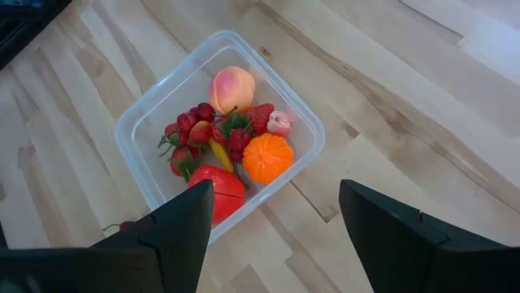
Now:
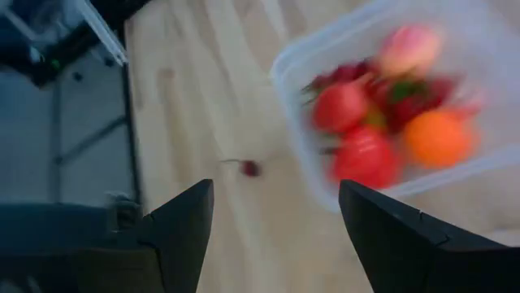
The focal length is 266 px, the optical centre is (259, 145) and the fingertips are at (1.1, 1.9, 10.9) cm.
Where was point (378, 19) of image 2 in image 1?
[197, 70]
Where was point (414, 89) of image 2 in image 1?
[241, 122]
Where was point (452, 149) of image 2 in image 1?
[278, 164]
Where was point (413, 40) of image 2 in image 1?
[228, 83]
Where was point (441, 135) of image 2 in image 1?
[269, 153]
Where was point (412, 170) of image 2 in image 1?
[251, 189]
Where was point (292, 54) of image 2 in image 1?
[134, 115]
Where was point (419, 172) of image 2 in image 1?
[257, 188]
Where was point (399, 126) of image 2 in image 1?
[237, 156]
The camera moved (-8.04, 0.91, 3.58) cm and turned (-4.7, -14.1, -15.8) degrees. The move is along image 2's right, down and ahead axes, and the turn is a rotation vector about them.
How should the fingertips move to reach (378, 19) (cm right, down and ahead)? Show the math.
Same point in image 1: (197, 70)
Lens distortion: small
With the camera's turn undone = (197, 70) rotated by (4.7, 14.1, 15.8) degrees = (288, 42)
Disparity in x = 288 - 378 = -90 px
Pixels from centre = 288 - 259 = 29 px
Depth = (focal length · move right - pixels from centre · move ahead) / disparity = (266 · (-8.04) - 29 · 3.58) / (-90) = (-2138.64 - 103.82) / (-90) = -2242.46 / (-90) = 24.9 cm
Right of the camera ≈ 11.3 cm
Down from the camera ≈ -12.0 cm
From the fingertips = (right, down, depth) - fingertips = (11.3, -12.0, 24.9) - (1.1, 1.9, 10.9) = (10.2, -13.9, 14.0) cm
If I closed now, would that point be between the fingertips? no
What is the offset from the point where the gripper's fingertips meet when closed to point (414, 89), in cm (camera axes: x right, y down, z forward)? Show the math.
Same point in image 1: (241, 122)
Lens distortion: small
With the camera's turn undone = (241, 122) rotated by (4.7, 14.1, 15.8) degrees = (317, 104)
Disparity in x = 317 - 414 = -97 px
Pixels from centre = 317 - 259 = 58 px
Depth = (focal length · move right - pixels from centre · move ahead) / disparity = (266 · (-8.04) - 58 · 3.58) / (-97) = (-2138.64 - 207.64) / (-97) = -2346.28 / (-97) = 24.2 cm
Right of the camera ≈ 14.3 cm
Down from the camera ≈ -5.2 cm
From the fingertips = (right, down, depth) - fingertips = (14.3, -5.2, 24.2) - (1.1, 1.9, 10.9) = (13.2, -7.1, 13.3) cm
If I closed now, would that point be between the fingertips? no
